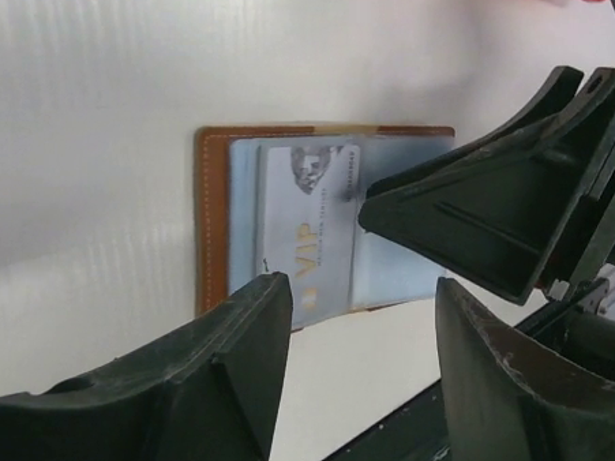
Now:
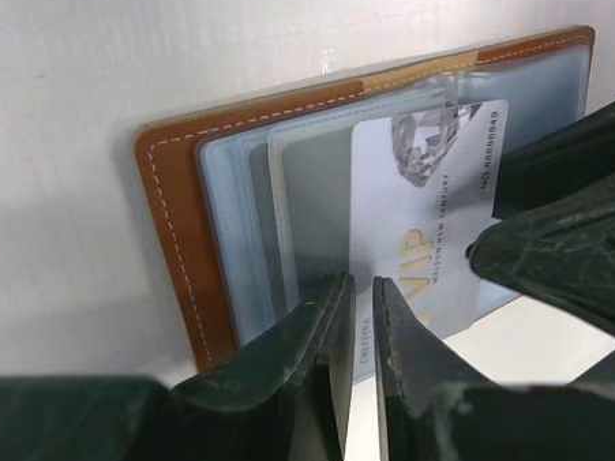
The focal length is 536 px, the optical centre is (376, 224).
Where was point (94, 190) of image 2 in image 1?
[171, 160]
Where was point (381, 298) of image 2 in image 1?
on the gripper
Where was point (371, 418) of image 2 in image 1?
[305, 363]
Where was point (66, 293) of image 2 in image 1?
[145, 220]
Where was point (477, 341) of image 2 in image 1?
[378, 319]
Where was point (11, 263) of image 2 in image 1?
[123, 195]
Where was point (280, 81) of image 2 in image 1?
[270, 116]
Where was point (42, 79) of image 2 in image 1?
[160, 97]
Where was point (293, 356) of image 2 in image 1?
on the gripper
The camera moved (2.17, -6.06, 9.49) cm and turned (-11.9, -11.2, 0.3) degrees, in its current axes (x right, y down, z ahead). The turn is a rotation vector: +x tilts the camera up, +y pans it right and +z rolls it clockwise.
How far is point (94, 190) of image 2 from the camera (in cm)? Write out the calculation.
Same point in image 1: (171, 160)
Lens distortion: small
Without the rotation = (171, 160) rotated by (11.9, 11.2, -0.3) degrees = (277, 50)
Disparity in x = 277 - 94 = 183 px
Pixels from centre = 277 - 376 = -99 px
Depth = (focal length * move right - pixels from centre * move ahead) / disparity = (536 * 2.17 - (-99) * 9.49) / 183 = (1163.12 - (-939.51)) / 183 = 2102.63 / 183 = 11.5 cm
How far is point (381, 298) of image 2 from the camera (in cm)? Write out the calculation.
Same point in image 1: it moves with the camera, so can't triangulate
Estimated depth: about 12.0 cm
